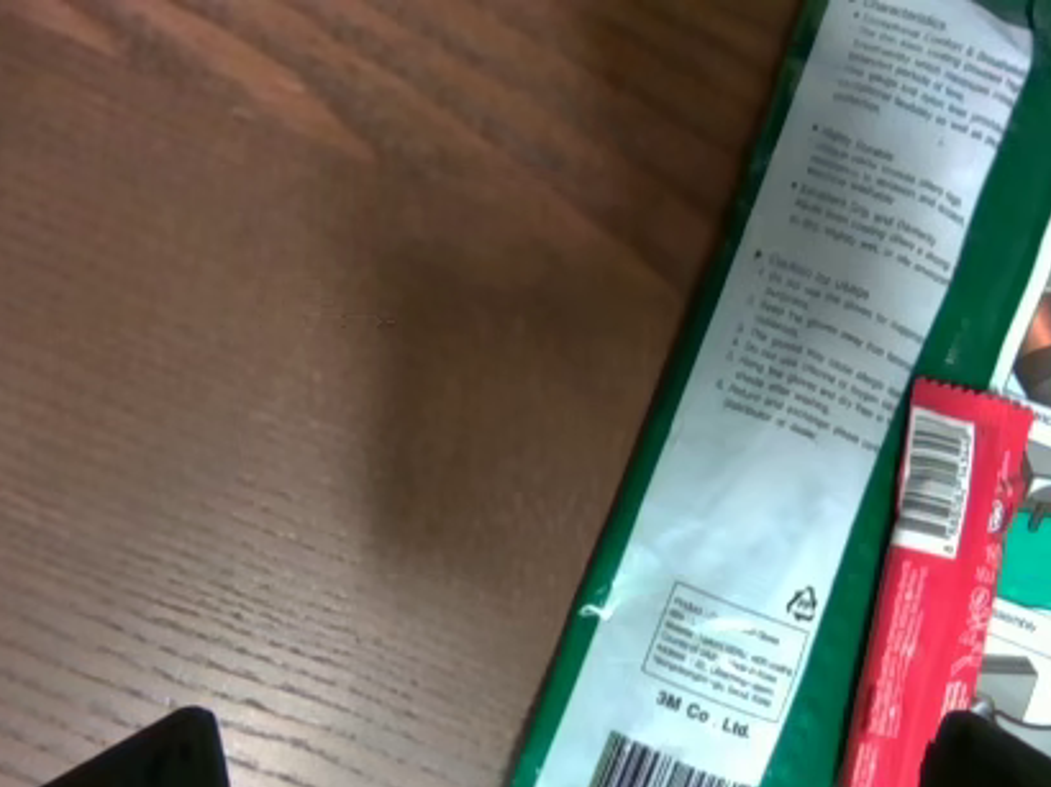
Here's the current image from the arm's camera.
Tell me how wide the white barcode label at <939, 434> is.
1.5 cm.
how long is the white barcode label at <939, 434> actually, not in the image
3.2 cm.
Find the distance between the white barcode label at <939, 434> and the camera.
19.5 cm.
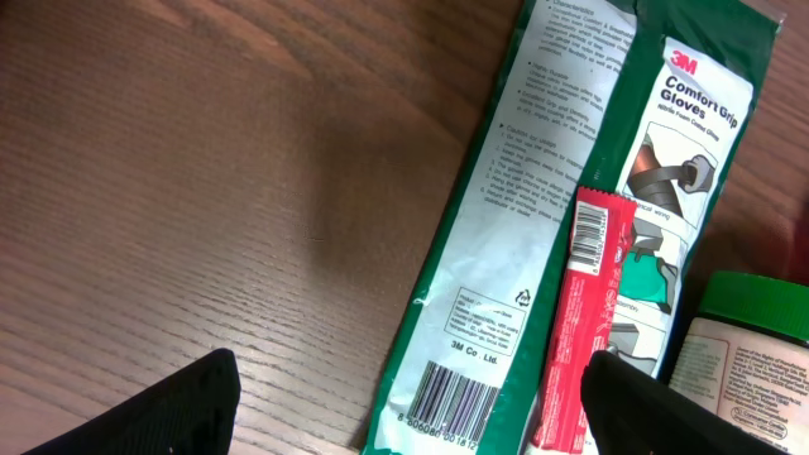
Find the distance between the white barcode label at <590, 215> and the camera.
19.5 cm.
